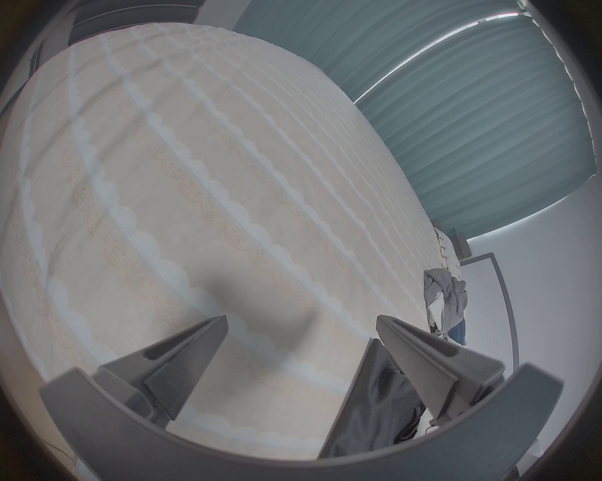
lens-to-surface at (341, 326) distance	0.18 m
depth reading for the surface at (249, 230)	0.15 m
depth at the surface at (196, 356)	0.06 m
camera distance the surface at (335, 176) minus the surface at (306, 378)	0.15 m
the surface at (312, 388) distance from lens	0.13 m
depth of the surface at (325, 115)	0.37 m
line length the surface at (312, 388) to the surface at (341, 326)	0.08 m
